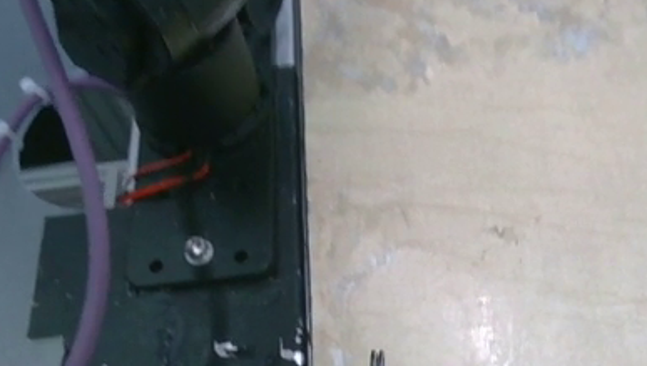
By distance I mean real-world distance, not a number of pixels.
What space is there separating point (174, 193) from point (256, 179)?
0.134 ft

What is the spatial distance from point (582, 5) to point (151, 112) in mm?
240

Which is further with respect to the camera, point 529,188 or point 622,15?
point 622,15

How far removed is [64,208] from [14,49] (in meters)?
0.125

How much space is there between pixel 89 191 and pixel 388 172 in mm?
144

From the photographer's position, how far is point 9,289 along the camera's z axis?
14.02 inches

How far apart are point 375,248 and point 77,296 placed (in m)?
0.141

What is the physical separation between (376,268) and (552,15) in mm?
181

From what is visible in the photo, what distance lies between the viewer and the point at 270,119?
0.383 meters

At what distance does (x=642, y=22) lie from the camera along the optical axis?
39.0 centimetres

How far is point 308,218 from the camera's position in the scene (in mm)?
358

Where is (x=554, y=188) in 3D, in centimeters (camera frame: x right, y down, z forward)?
(11.1, 0.2, 34.2)

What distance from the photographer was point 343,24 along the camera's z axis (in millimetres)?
427

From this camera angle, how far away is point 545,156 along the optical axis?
353 millimetres

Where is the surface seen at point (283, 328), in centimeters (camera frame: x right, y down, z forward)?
(-1.8, 6.5, 32.4)

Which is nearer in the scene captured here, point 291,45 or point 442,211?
point 442,211

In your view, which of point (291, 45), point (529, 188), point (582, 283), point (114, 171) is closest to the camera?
point (582, 283)

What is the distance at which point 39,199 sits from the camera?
384 mm

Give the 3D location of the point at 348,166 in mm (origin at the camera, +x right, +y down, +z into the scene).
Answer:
(13, -8, 371)

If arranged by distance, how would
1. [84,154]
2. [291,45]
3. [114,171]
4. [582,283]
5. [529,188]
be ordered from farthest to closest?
[291,45]
[114,171]
[529,188]
[582,283]
[84,154]

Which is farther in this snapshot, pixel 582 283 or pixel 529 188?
pixel 529 188

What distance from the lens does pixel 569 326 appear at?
0.302m

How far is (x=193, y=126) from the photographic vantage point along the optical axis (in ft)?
1.168
